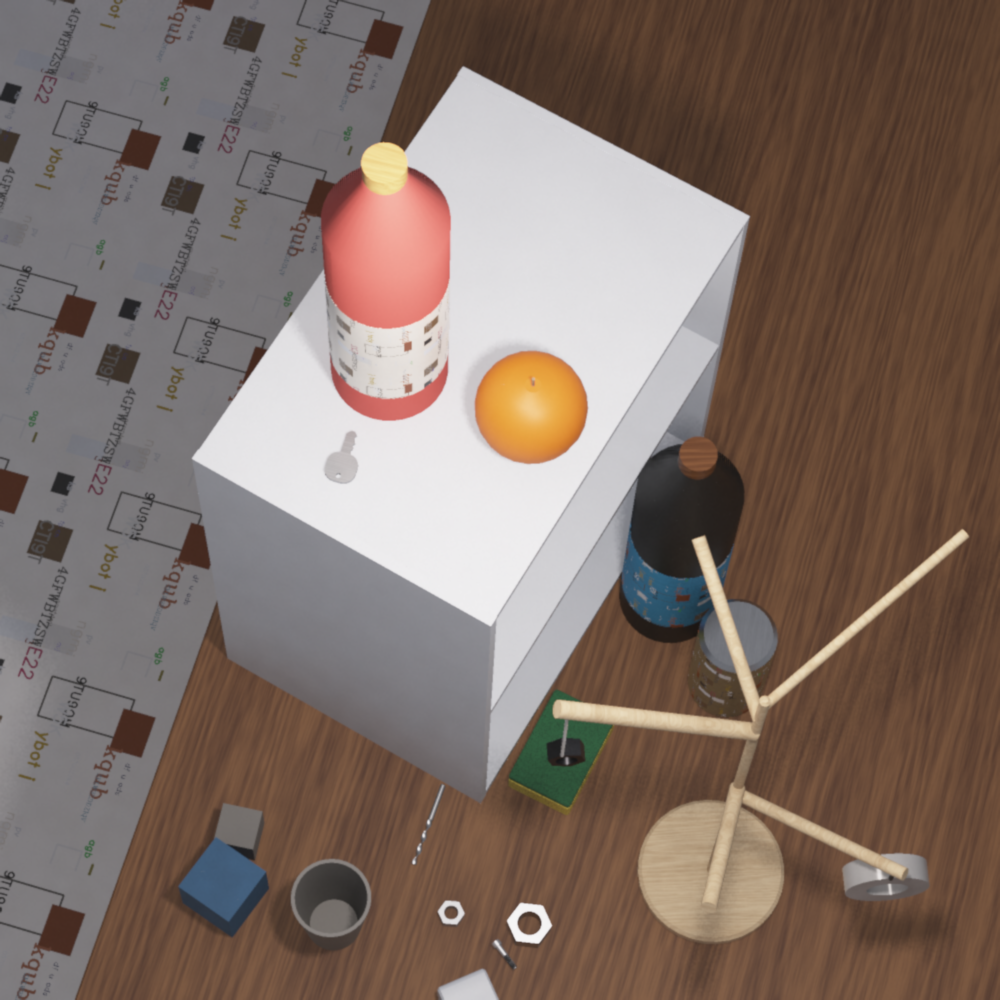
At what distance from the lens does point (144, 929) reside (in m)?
2.517

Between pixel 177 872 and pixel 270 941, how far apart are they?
0.099 metres

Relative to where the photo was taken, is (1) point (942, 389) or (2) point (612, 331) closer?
(2) point (612, 331)

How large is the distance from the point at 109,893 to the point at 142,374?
62.7cm

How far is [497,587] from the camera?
2180 mm

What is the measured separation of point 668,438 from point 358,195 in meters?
0.763

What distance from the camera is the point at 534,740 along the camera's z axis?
2560mm

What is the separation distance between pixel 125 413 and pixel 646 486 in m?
1.233

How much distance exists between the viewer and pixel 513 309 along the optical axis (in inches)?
89.26

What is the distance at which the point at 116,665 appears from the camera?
3391 mm

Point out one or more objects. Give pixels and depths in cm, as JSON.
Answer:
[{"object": "nut", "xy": [570, 752], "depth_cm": 222.9}]

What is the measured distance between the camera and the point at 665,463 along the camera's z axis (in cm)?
240.0

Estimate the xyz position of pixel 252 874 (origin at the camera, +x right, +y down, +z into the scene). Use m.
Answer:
(-0.204, 0.309, 2.484)

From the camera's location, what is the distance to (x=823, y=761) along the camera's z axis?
2588 millimetres

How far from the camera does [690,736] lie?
259.4cm

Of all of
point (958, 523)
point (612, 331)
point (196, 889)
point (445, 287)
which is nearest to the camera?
point (445, 287)

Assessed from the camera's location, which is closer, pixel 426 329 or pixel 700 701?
pixel 426 329

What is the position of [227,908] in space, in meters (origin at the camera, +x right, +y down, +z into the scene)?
(-0.224, 0.336, 2.472)
